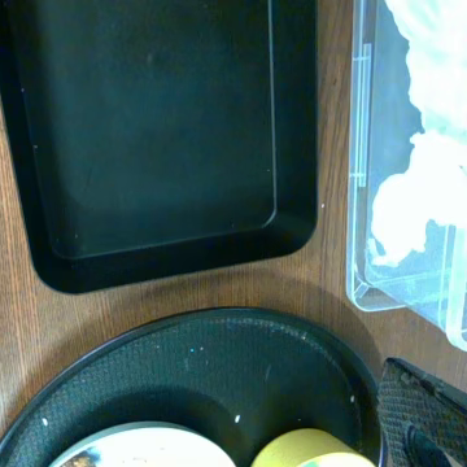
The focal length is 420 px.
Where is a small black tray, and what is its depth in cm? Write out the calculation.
Position in the image: (160, 90)
Endpoints: (11, 146), (315, 146)
Span in pixels = 315 - 11 = 304 px
Physical span ~ 20.1 cm
Depth = focal length * physical span / span in pixels = 420 * 20.1 / 304 = 27.8 cm
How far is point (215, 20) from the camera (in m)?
0.278
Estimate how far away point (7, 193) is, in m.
0.272
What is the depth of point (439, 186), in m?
0.336
